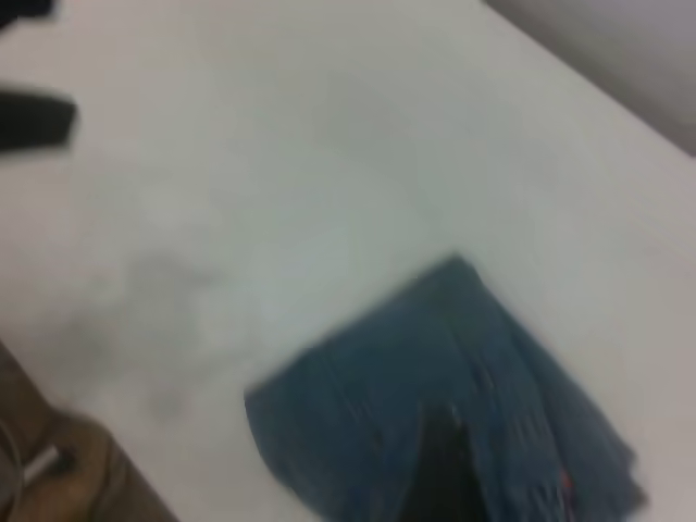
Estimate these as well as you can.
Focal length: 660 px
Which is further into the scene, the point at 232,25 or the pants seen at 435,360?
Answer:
the point at 232,25
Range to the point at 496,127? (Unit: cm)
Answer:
65.9 cm
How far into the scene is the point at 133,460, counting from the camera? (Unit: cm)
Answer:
56.4 cm
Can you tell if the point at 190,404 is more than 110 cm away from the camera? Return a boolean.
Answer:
false
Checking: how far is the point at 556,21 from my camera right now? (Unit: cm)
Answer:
70.7 cm
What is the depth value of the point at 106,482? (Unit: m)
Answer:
0.561 m
